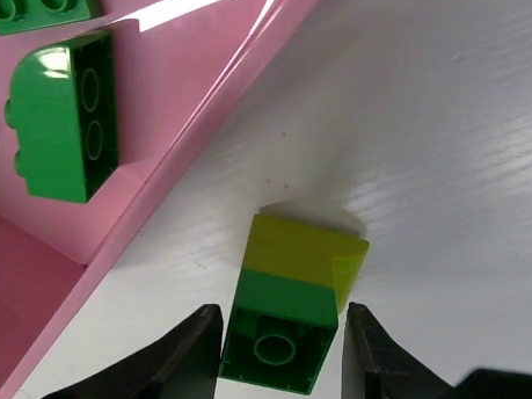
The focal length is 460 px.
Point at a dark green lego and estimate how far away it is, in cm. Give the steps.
Position in the image: (60, 108)
Opposite edges: (56, 43), (66, 200)
Size in the image = sqrt((66 - 56)^2 + (200 - 43)^2) = 157 px
True size: about 4.6 cm
Depth = focal length * true size / size in the image = 460 * 4.6 / 157 = 13.5 cm
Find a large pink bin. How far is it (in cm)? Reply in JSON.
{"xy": [9, 262], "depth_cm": 17.3}
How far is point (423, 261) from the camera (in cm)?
19.1
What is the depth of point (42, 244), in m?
0.188
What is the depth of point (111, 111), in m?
0.155
